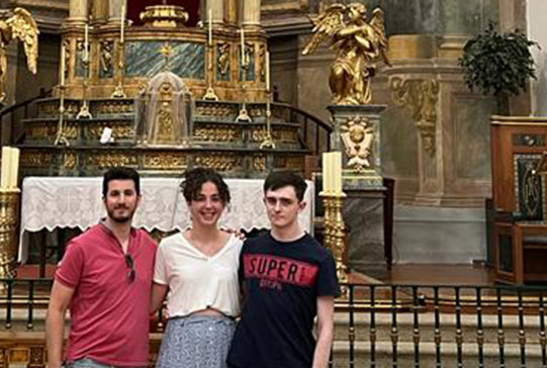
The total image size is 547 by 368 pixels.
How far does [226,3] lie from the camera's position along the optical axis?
11450 millimetres

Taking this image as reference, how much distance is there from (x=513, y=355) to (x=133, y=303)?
407 cm

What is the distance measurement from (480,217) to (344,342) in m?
6.37

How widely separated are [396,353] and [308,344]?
2.87 metres

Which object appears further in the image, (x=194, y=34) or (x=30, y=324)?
(x=194, y=34)

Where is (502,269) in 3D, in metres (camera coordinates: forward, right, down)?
(8.75, 2.77, 1.07)

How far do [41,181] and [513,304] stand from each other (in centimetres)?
457

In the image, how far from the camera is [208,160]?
925cm

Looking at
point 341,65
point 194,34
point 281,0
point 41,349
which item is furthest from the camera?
point 281,0

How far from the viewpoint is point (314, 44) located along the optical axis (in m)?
8.84

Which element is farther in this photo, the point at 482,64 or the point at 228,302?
the point at 482,64

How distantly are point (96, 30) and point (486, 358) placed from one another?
7816 millimetres

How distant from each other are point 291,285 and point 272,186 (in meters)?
0.37

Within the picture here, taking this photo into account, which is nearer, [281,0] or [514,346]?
[514,346]

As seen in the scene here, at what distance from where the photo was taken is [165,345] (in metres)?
2.46

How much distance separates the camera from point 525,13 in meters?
11.9

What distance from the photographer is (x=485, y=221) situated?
11260 mm

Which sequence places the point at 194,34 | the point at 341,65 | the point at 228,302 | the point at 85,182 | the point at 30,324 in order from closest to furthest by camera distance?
the point at 228,302 → the point at 30,324 → the point at 85,182 → the point at 341,65 → the point at 194,34

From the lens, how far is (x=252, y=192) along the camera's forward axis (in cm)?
724

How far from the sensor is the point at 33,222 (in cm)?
666

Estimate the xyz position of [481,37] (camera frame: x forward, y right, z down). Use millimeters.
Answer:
(11134, 3116, -2182)

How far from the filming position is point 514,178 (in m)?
9.54

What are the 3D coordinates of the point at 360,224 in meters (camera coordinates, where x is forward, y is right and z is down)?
(8.31, 1.01, 0.50)
